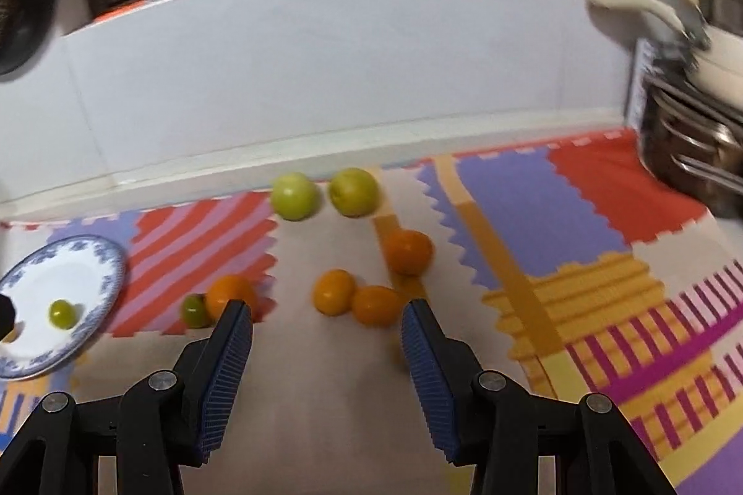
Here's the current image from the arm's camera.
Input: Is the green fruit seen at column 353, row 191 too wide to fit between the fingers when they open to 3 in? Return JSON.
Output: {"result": false}
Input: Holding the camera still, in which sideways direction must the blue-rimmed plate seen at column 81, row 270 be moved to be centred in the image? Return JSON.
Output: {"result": "right"}
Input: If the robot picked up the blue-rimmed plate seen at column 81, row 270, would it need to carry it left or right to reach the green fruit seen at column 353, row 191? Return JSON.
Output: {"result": "right"}
